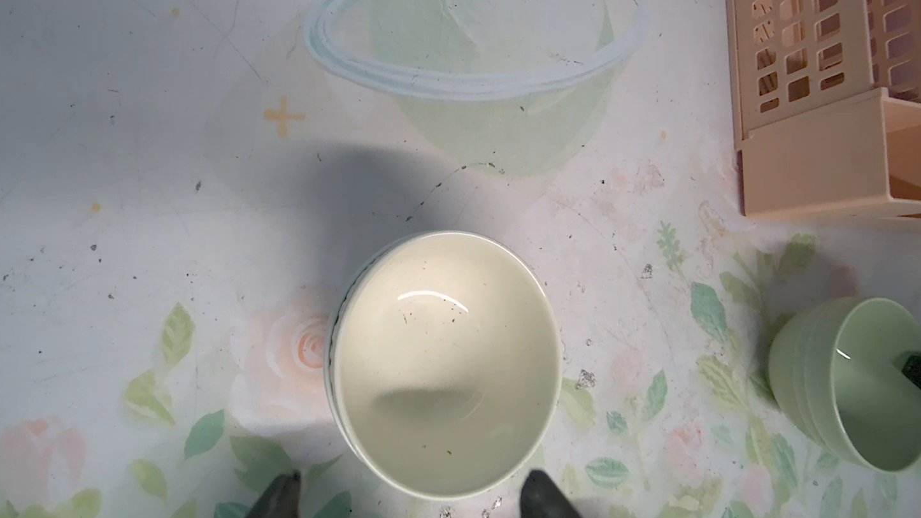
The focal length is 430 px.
Operator: Would the tool's pointing direction hit within 0.05 metres of the white bowl at (442, 356)?
A: No
B: Yes
Robot: A
Operator: Tell me how far into the scene the white bowl at (442, 356) sits, measured from the camera.
A: 0.153 metres
B: 0.267 metres
Robot: B
Operator: how much left or right till im lined up with the pale green bowl at (854, 366)
A: left by 0.358 metres
B: right by 0.358 metres
Robot: B
Operator: The pale green bowl at (854, 366): how far in front of the fingers, along the direction the hand points?
A: 0.114 metres
B: 0.351 metres
C: 0.200 metres
D: 0.065 metres
Robot: C
